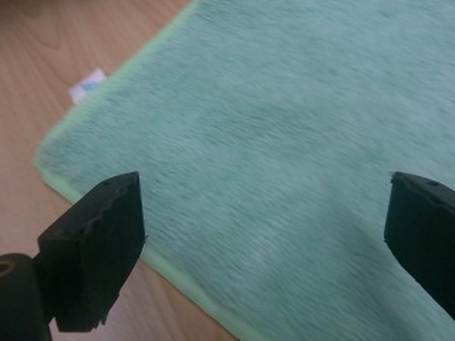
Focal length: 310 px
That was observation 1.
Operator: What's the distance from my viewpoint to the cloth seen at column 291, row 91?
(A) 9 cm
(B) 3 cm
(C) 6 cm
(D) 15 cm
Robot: D
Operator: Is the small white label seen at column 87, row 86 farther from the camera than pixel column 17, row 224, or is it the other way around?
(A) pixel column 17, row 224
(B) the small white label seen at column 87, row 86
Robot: B
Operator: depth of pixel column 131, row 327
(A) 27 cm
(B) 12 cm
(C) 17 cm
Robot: B
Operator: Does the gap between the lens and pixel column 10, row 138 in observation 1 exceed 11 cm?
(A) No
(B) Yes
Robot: B
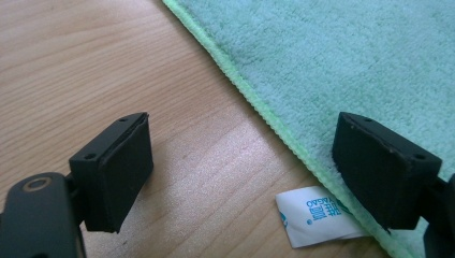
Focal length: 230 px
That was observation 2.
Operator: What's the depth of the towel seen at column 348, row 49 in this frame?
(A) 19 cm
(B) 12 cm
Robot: B
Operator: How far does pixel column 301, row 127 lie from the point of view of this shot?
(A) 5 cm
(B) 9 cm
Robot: B
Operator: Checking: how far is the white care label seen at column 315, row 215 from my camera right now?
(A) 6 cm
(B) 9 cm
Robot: B
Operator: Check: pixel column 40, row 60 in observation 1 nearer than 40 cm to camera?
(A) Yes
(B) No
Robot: A
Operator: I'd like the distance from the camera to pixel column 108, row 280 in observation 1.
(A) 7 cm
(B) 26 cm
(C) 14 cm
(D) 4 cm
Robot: A
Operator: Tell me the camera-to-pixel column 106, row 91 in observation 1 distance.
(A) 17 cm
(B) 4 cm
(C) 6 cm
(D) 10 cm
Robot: A
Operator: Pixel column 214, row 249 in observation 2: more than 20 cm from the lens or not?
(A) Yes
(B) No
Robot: B
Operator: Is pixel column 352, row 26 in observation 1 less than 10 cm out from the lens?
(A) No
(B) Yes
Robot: A
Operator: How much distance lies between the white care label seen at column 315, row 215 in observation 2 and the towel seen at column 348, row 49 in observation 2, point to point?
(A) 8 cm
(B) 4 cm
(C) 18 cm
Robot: A
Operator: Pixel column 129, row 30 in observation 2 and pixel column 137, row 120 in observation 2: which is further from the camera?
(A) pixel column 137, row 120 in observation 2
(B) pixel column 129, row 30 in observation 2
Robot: B
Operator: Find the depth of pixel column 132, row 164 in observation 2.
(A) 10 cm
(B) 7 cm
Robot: B
